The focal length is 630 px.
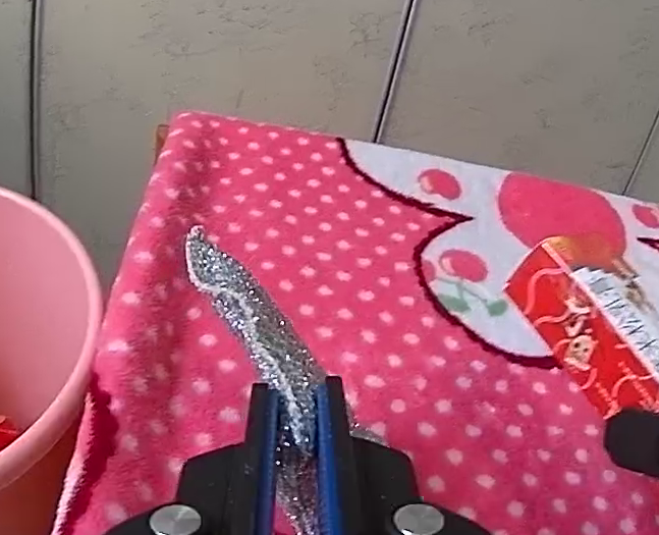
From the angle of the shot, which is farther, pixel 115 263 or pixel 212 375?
pixel 115 263

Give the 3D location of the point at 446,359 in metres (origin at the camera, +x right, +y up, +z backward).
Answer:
(0.055, -0.043, -0.289)

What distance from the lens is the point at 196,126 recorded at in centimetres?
37.6

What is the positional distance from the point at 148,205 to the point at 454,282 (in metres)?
0.167

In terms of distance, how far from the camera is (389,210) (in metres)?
0.377

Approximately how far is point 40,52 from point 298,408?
1.940 ft

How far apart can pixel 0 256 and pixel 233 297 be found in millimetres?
240

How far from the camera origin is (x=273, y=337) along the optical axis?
140mm

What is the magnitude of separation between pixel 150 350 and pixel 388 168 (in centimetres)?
22.6

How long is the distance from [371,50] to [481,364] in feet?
1.462

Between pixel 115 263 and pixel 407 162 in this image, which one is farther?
pixel 115 263

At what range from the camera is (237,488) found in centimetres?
8.4

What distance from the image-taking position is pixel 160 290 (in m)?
0.262

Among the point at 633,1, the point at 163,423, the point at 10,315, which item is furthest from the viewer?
the point at 633,1

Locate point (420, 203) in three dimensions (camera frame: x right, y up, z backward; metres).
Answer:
(0.057, 0.040, -0.390)

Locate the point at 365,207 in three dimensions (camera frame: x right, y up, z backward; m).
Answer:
(0.021, 0.036, -0.373)

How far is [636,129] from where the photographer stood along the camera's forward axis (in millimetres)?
759

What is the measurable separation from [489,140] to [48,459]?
0.645 meters

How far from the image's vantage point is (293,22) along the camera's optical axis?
1.995 feet

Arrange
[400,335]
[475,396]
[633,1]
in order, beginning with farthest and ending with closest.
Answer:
1. [633,1]
2. [400,335]
3. [475,396]

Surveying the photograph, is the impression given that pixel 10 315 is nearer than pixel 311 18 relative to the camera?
Yes

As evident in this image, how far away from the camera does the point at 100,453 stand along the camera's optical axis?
18.5 centimetres

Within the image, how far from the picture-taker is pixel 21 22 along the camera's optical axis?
549 mm
